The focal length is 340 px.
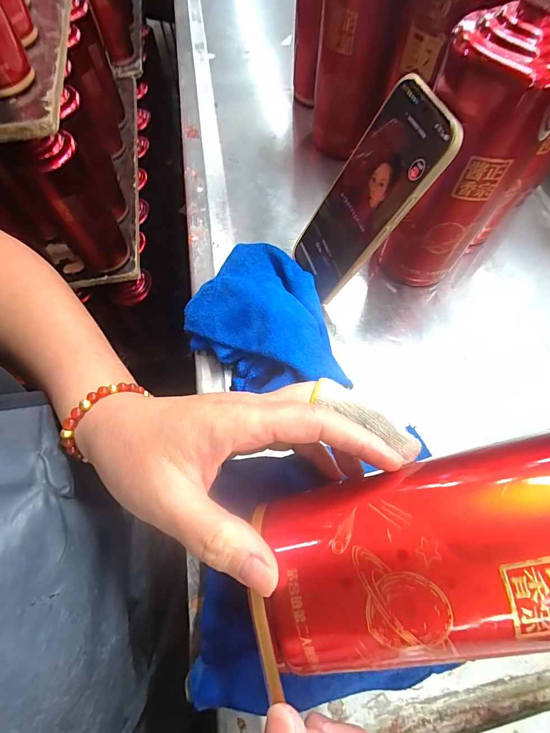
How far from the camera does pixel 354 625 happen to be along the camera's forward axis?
4.72 inches

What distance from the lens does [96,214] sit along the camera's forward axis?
18.93 inches

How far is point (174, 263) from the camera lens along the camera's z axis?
0.87 m

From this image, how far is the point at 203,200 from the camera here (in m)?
0.39

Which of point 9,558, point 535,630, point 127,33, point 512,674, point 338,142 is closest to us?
point 535,630

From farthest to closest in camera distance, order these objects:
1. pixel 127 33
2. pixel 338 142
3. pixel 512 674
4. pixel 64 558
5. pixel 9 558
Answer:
pixel 127 33 > pixel 338 142 > pixel 512 674 > pixel 64 558 > pixel 9 558

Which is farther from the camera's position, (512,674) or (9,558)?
(512,674)

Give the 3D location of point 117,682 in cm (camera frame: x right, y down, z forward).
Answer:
(-8.6, 17.4, 17.5)

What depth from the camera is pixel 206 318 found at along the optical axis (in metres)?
0.28

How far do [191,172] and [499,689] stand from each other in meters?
0.53

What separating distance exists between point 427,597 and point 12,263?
33.4 cm

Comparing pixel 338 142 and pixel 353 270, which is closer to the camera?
pixel 353 270

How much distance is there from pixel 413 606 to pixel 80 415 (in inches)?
7.08

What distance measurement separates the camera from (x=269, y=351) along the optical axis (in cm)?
25.0

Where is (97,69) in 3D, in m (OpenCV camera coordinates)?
(-0.276, -0.460, 0.576)

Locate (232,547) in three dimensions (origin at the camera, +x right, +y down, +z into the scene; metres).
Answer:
(-0.017, 0.073, 0.131)

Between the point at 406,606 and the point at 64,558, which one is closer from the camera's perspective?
the point at 406,606

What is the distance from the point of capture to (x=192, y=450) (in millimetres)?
155

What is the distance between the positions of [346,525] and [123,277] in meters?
0.55

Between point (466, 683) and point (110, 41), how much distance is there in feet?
3.71

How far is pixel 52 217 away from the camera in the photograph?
19.10 inches

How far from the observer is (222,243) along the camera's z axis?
0.36m

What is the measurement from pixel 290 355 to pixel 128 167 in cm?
65.4
